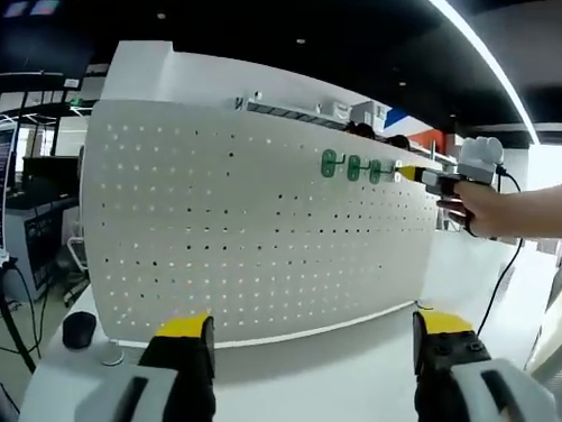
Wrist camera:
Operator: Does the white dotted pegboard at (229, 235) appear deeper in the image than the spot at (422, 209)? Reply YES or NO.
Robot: NO
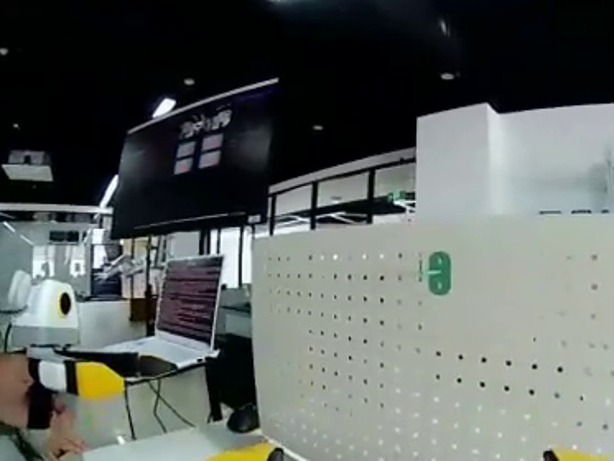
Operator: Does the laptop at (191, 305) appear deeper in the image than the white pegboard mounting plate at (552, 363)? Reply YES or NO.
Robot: YES
